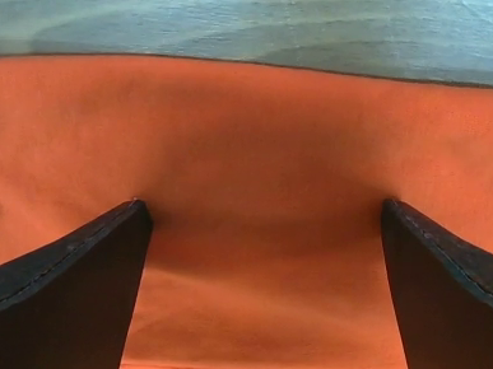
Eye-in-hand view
How far off are the gripper fingertips from the orange cloth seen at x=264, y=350 in centimetres?
5.2 cm.
